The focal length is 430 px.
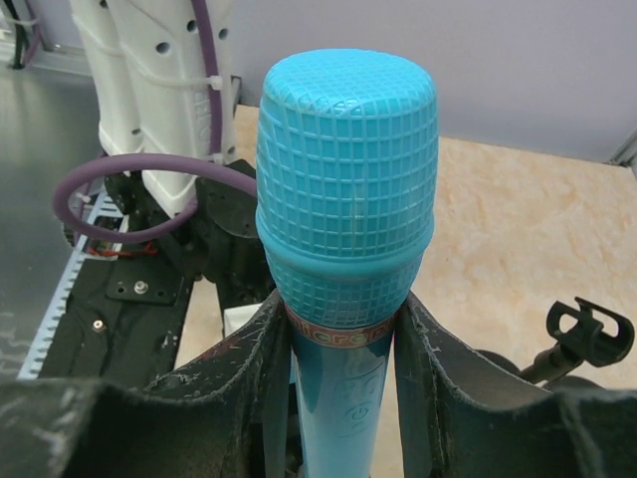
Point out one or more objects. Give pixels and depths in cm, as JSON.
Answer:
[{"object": "microphone", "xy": [347, 198], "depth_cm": 9.1}]

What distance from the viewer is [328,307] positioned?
0.11 metres

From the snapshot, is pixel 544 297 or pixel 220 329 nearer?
pixel 220 329

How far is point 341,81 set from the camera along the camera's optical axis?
0.286ft

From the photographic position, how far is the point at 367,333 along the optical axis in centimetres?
12.0

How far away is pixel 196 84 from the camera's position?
10.05 inches

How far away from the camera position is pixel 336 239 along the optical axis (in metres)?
0.10

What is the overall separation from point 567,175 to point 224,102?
2.100 feet

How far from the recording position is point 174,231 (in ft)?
1.09

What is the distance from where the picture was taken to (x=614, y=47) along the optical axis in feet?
2.02

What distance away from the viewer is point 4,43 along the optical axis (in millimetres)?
667

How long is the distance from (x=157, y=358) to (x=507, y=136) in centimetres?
68.3

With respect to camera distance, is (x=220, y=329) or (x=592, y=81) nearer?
(x=220, y=329)

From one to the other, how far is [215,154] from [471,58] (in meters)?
0.52

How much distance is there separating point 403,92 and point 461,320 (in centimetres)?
47.0

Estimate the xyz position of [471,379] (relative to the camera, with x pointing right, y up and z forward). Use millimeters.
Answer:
(27, -25, 74)

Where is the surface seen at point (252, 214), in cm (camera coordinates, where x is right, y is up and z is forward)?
(-4.0, 1.5, 26.9)

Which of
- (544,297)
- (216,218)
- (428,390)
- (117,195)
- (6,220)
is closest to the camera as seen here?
(428,390)
